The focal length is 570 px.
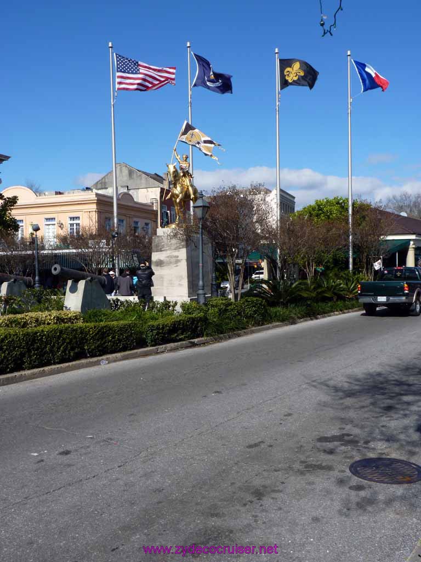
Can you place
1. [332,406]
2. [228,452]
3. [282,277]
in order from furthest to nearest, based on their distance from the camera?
[282,277] → [332,406] → [228,452]

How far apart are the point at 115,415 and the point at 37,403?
148 cm

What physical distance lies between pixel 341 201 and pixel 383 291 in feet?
94.9

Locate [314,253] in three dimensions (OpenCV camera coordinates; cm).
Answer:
(457, -122, 2495)

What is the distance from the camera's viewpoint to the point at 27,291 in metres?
15.9

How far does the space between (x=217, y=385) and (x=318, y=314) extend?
40.2ft

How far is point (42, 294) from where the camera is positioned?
56.2 ft

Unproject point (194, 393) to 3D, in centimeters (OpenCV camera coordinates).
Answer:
(-23, 161, 815)

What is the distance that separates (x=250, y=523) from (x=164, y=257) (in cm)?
1706

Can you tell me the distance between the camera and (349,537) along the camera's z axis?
373 centimetres

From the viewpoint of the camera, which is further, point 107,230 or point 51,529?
point 107,230

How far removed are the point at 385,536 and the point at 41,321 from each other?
373 inches

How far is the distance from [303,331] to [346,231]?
14534 millimetres

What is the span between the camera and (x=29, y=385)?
9.18 metres

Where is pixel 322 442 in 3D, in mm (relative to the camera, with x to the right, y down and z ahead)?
(1133, 1626, 5730)

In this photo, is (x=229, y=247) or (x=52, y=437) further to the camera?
(x=229, y=247)

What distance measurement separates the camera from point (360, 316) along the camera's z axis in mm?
20172

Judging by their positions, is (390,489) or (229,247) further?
(229,247)

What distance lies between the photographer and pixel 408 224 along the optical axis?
49812mm

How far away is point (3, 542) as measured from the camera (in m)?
3.75

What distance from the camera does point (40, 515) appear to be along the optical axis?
4.15m

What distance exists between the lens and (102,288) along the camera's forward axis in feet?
52.2

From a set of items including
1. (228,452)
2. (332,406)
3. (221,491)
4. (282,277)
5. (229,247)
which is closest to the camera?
(221,491)
